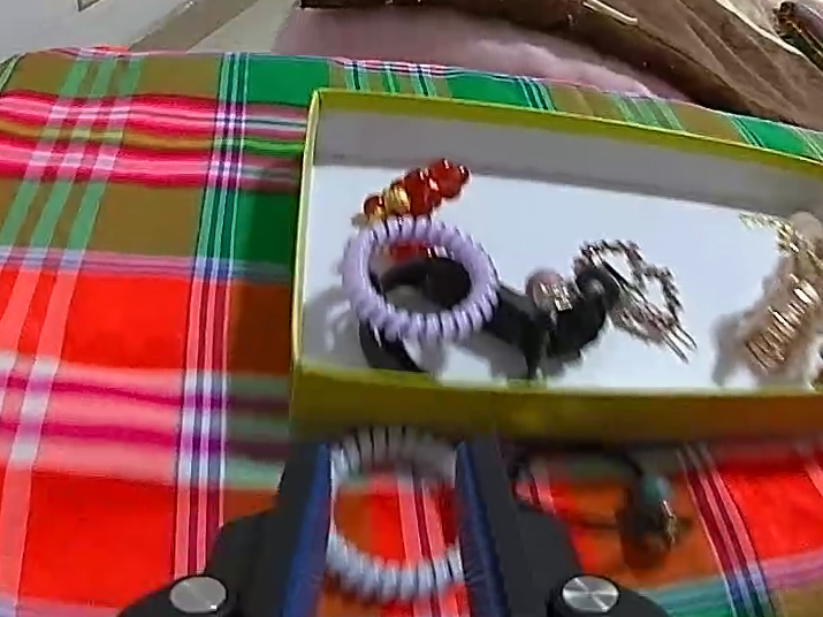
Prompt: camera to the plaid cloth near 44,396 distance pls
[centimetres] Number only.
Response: 20.3

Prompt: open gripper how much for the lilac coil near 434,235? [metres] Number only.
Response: 0.051

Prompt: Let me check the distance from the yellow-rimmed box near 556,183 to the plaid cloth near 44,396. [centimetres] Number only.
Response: 23.8

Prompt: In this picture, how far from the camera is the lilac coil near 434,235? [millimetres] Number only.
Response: 245

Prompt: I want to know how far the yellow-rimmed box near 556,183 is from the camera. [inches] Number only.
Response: 12.8

